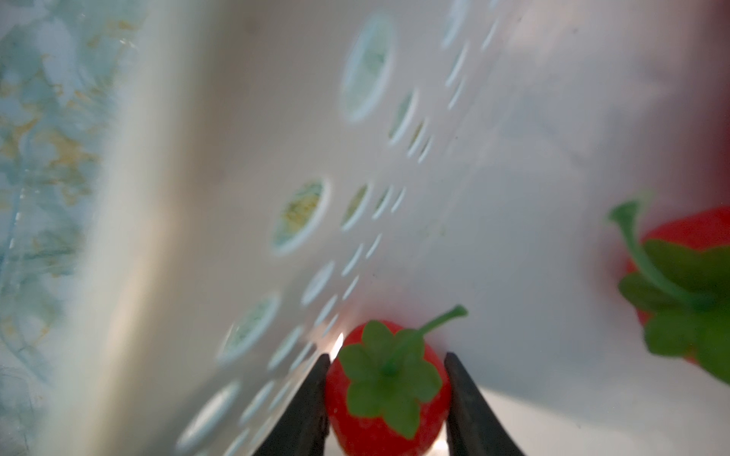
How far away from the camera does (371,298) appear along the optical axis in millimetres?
101

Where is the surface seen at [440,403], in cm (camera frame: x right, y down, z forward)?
(1.8, 5.0, 7.5)

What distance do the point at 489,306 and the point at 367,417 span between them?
52 mm

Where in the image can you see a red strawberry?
(386,395)

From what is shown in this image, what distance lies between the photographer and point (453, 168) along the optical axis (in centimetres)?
8.8

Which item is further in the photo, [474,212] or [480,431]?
[474,212]

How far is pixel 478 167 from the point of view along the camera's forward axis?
8.6 cm

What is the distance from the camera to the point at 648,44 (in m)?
0.071

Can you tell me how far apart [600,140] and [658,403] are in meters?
0.081

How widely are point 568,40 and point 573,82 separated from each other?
1.1 cm

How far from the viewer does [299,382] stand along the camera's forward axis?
0.296ft

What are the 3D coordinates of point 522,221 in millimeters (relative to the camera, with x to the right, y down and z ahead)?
(48, 0, 85)

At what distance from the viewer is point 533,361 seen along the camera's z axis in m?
0.090

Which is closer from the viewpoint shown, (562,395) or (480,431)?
(480,431)

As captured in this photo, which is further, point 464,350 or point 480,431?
point 464,350

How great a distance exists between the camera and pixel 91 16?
4.68 inches

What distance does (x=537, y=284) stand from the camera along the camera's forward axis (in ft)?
0.284

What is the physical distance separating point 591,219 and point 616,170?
0.015 meters
